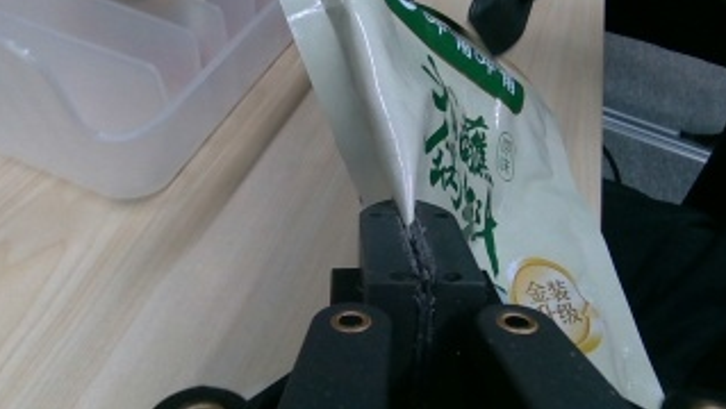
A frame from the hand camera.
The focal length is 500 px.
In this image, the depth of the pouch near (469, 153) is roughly 0.158 m.
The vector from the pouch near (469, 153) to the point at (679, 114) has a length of 1.703 m.
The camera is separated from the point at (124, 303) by 0.201 m.
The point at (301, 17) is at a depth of 0.109 m.
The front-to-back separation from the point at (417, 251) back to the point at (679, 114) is 1.453 m.
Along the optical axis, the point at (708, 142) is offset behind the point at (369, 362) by 1.410 m.
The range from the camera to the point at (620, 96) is 1.559 m.
